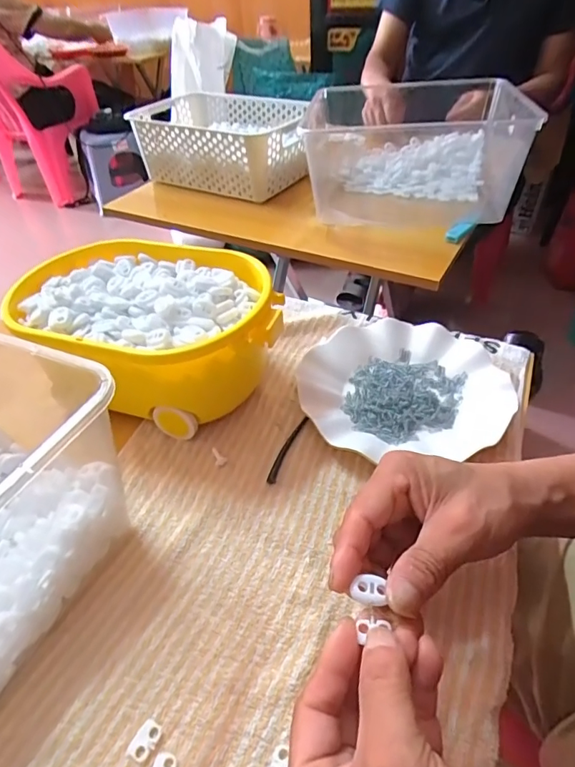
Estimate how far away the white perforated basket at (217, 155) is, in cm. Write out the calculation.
Opposite edges: (135, 138), (305, 152)
Physical size ≈ 31.1 cm
Apparent size = √((305 - 135)² + (152 - 138)²) = 171 px
Focal length ≈ 480 px
Distance from the camera = focal length × physical size / apparent size = 480 × 31.1 / 171 = 87.3 cm
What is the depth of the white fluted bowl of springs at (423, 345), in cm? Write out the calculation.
Opposite edges: (298, 401), (518, 394)
Physical size ≈ 20.5 cm
Apparent size = √((518 - 298)² + (401 - 394)²) = 220 px
Distance from the camera = focal length × physical size / apparent size = 480 × 20.5 / 220 = 44.7 cm
